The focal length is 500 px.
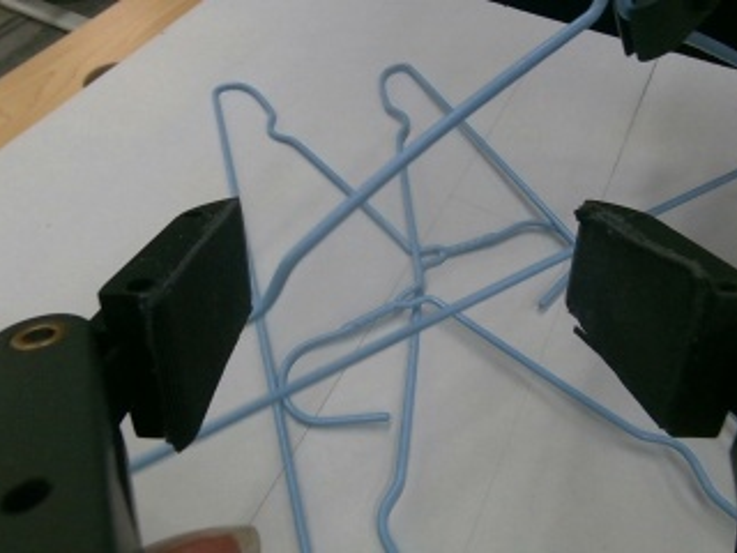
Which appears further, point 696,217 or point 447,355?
point 696,217

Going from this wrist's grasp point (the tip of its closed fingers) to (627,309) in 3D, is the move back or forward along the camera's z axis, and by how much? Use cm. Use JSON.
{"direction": "back", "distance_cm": 1.8}

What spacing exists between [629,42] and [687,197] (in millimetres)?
217

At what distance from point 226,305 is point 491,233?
24.3cm

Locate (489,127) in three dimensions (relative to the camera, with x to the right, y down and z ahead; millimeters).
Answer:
(91, -112, 376)

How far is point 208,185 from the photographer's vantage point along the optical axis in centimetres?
34.2

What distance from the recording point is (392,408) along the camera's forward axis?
260 mm

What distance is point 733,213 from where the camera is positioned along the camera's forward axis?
1.089 feet

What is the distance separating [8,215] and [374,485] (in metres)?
0.29

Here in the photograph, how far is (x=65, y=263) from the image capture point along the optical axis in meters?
0.31

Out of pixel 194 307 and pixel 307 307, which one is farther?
pixel 307 307

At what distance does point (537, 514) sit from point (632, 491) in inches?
1.92

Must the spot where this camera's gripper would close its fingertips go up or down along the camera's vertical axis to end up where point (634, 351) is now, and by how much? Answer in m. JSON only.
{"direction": "down", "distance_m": 0.018}

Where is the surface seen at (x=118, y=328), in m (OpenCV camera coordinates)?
(-0.039, 0.008, 0.078)

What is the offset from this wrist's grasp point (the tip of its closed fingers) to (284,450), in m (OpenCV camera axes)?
(-0.048, 0.090, 0.139)

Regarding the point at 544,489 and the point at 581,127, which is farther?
the point at 581,127

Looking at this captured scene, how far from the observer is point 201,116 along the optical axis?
38.0 cm

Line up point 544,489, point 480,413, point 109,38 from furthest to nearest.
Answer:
point 109,38, point 480,413, point 544,489

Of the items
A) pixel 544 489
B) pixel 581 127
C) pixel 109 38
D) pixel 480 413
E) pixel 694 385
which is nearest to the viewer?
pixel 694 385

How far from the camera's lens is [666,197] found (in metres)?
0.34

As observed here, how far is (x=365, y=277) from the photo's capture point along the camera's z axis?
0.30 m

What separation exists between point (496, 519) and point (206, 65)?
39.3 cm

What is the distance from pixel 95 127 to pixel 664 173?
41.6 centimetres

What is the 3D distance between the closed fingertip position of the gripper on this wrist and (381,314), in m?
0.18

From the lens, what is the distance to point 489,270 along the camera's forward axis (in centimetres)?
30.6

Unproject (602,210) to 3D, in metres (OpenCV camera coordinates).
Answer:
(0.046, -0.013, 0.098)

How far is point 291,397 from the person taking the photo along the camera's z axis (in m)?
0.26
